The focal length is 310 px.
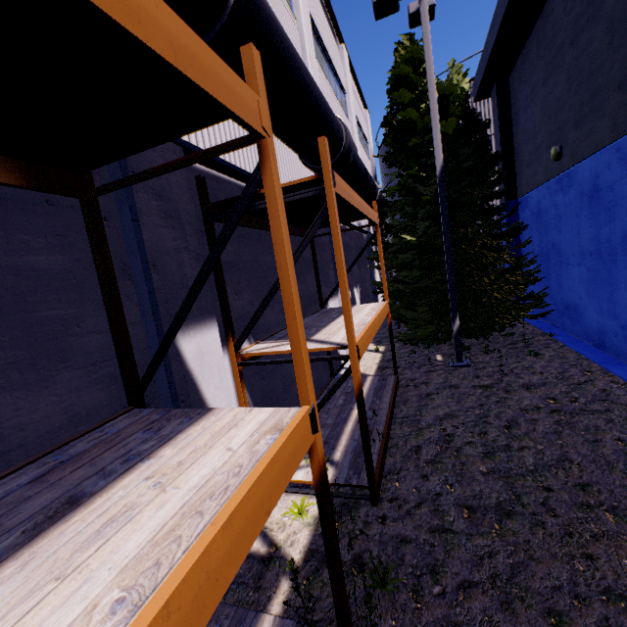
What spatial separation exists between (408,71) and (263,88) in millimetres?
13434

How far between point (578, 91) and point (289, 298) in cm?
1071

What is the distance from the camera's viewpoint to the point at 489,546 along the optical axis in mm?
3455

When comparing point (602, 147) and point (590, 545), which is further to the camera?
point (602, 147)

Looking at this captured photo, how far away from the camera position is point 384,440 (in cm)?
541

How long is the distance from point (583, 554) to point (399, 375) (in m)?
5.84

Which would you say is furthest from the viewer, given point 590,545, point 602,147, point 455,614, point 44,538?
point 602,147

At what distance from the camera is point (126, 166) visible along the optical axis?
10.2 feet

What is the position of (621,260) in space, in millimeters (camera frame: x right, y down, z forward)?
(7006, -1214, 7129)

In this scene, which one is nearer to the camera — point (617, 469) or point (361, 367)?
point (617, 469)

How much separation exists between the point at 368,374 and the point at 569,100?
9.40 metres

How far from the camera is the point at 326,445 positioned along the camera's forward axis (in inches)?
219

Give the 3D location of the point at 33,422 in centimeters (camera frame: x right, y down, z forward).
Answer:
(-209, 82, 234)

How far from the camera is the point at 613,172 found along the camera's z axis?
23.2ft

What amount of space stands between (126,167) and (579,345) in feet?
37.6

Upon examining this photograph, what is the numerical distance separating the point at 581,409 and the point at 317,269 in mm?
6417

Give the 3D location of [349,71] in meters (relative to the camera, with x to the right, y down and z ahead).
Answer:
(2.00, -13.54, 17.50)

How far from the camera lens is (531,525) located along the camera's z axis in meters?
3.62

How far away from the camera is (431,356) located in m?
10.3

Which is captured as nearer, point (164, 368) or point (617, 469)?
point (164, 368)

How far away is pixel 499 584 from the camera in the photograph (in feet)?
10.0

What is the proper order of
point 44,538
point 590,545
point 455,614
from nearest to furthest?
point 44,538, point 455,614, point 590,545

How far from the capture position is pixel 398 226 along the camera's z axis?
43.2 feet
